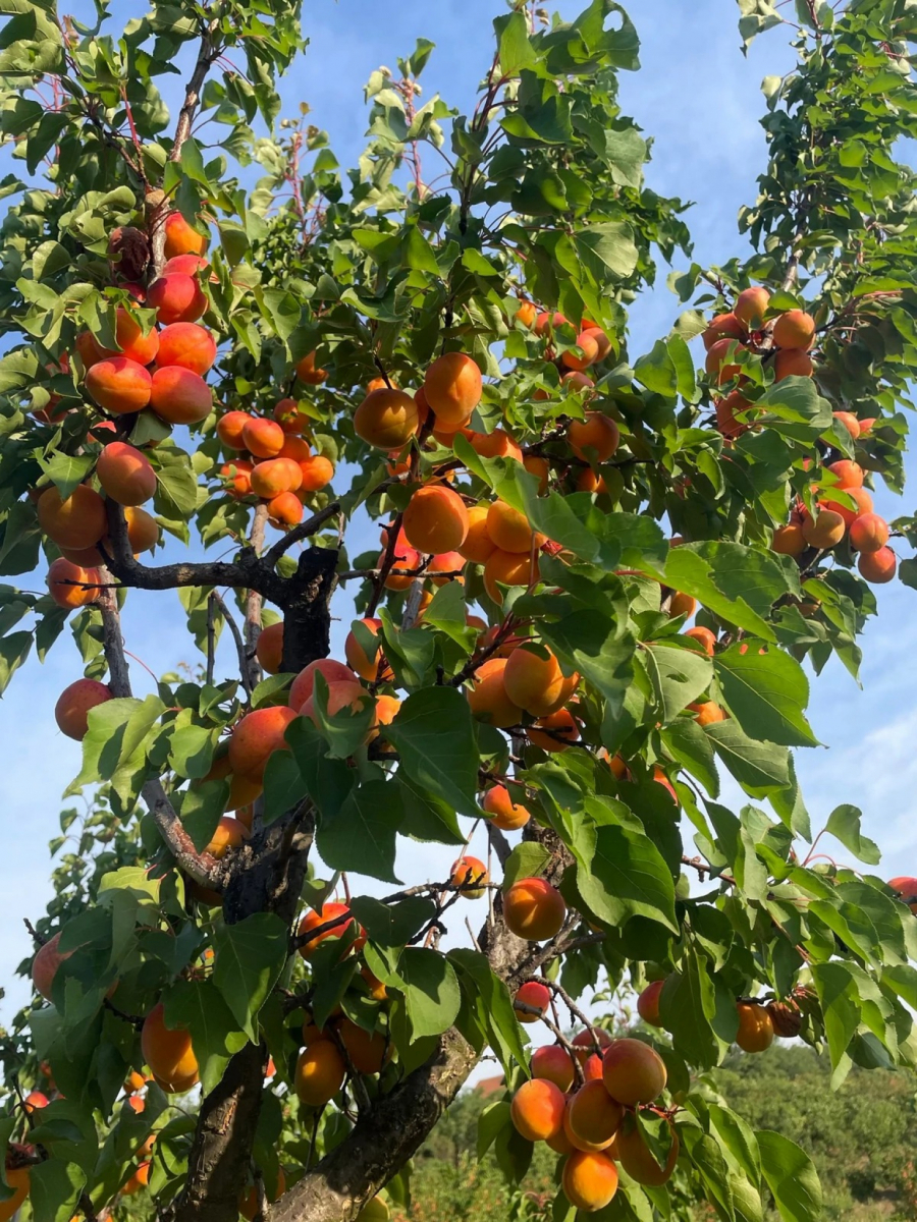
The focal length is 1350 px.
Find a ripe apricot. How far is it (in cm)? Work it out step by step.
Position in the image: (167, 1051)
Endpoints: (151, 1010), (184, 1089)
Span in pixels = √((184 − 151)² + (1089 − 1010)²) = 86 px
Physical span ≈ 5.1 cm
Distance from the camera = focal length × physical span ÷ span in pixels = 1350 × 5.1 ÷ 86 = 80.1 cm
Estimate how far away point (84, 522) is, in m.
0.88
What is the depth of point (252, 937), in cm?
72.0
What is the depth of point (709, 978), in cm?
77.9
